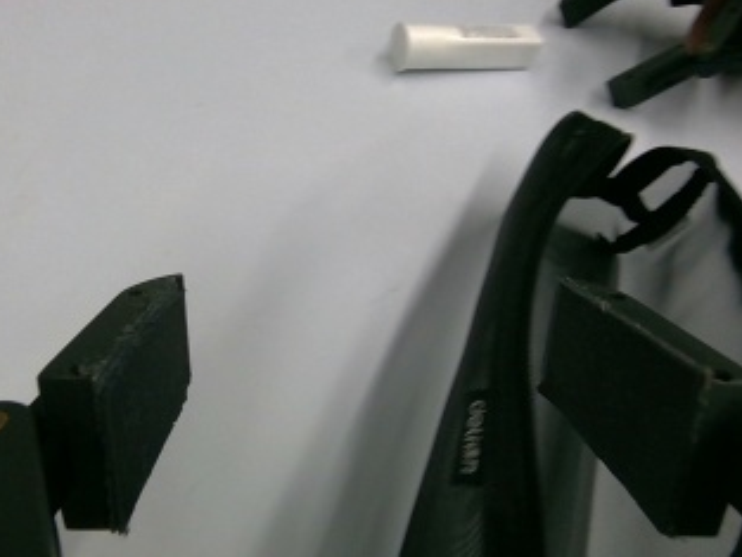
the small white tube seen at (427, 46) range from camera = 294 millimeters
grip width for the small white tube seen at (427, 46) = 22 millimeters
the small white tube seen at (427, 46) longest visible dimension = 92 millimeters
